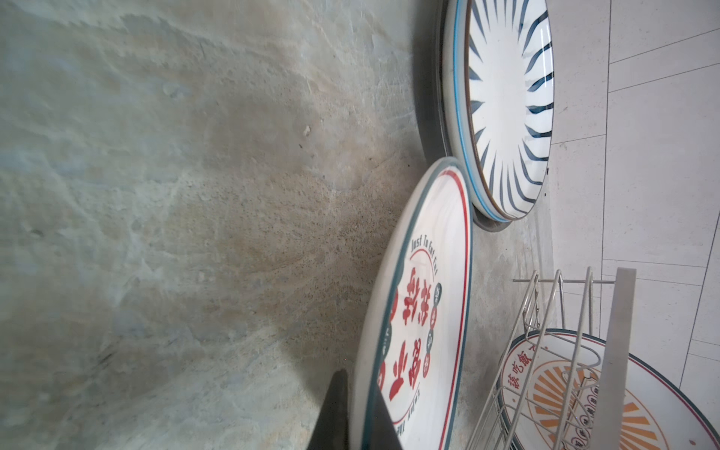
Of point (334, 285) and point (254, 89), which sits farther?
point (334, 285)

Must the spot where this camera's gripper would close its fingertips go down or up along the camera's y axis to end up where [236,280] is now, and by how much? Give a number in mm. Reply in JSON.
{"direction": "up", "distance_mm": 33}

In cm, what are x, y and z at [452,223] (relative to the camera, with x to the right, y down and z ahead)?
(7.1, -0.8, 17.3)

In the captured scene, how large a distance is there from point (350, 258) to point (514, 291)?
0.301m

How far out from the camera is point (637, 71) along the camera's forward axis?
14.57 inches

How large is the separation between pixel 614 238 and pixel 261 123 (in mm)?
660

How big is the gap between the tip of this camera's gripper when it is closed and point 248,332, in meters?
0.047

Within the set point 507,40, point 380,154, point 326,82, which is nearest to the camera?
point 326,82

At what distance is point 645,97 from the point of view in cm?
37.6

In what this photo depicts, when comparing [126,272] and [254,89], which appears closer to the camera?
[126,272]

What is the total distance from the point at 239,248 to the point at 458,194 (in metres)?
0.138

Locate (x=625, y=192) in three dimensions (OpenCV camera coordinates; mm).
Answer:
(483, -72, 439)

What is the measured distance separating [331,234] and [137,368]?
0.090 metres

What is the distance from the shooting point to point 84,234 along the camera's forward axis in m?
0.075

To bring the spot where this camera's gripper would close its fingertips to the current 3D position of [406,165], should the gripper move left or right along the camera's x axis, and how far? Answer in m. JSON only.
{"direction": "right", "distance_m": 0.039}

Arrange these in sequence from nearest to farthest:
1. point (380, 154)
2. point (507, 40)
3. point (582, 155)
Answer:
point (380, 154)
point (507, 40)
point (582, 155)

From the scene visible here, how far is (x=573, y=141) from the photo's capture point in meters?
0.451

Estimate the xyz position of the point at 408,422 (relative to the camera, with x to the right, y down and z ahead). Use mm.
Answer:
(36, 104, 151)

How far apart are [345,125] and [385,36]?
6.5cm

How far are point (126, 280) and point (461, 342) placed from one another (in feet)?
0.756

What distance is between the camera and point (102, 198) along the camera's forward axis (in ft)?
0.253

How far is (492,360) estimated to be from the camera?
0.982 ft

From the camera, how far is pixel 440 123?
0.593 feet

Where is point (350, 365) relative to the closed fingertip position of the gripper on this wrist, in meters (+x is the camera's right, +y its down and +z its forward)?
(0.001, 0.020, 0.053)

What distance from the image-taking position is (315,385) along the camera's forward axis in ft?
0.436

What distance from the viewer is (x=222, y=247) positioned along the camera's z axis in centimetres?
10.0
